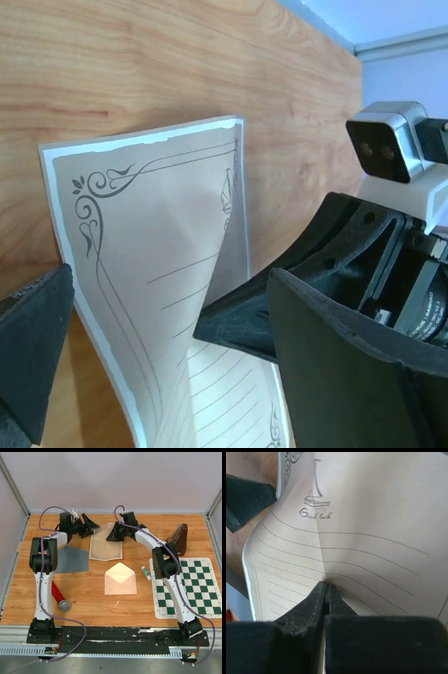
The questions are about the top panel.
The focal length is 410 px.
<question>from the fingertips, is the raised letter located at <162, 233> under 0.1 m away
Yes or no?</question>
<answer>Yes.</answer>
